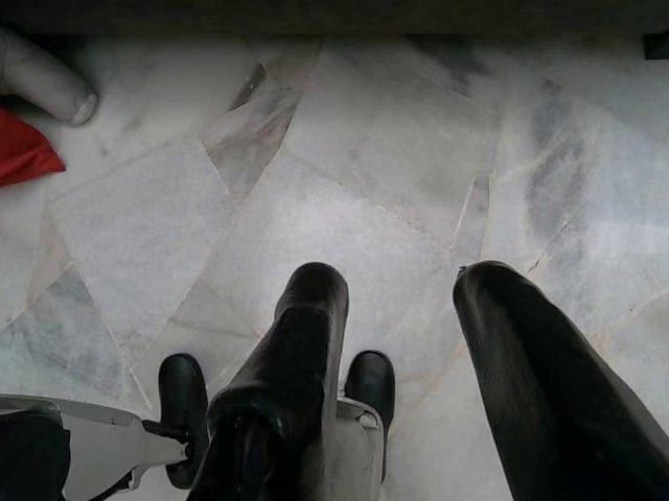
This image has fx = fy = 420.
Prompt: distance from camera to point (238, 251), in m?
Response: Roughly 0.690 metres from the viewpoint.

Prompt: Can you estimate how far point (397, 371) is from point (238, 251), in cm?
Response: Approximately 31.5 centimetres.

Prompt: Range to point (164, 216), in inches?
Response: Roughly 28.2 inches from the viewpoint.

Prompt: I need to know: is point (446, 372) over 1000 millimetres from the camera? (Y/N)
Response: N

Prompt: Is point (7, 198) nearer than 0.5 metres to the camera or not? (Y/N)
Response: N

